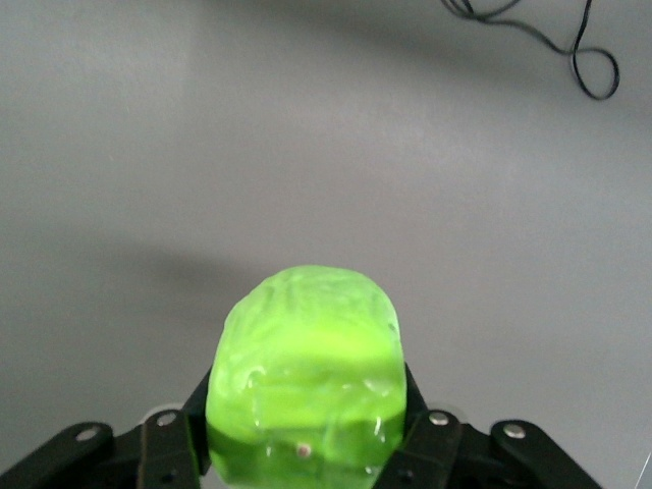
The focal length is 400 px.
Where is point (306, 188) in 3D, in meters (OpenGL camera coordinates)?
(-0.029, 0.073, -0.508)

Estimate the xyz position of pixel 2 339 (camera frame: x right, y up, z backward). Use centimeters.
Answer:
(-44.3, -12.7, -53.1)

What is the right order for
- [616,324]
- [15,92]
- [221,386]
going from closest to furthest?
[221,386] < [15,92] < [616,324]

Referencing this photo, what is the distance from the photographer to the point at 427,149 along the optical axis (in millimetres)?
503

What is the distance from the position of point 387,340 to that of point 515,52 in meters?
0.502

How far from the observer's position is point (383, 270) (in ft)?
1.735

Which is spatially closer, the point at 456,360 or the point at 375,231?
the point at 375,231

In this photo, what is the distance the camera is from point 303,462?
0.110 meters

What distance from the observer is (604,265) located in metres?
0.536

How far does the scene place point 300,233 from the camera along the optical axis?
1.697ft

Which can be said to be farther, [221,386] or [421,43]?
[421,43]

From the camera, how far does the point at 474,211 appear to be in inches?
20.41

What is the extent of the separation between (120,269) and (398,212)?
1.229 feet

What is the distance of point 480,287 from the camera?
0.537 metres

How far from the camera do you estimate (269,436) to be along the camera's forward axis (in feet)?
0.358

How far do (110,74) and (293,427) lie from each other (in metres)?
0.520

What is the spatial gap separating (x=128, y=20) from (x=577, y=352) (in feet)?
2.411
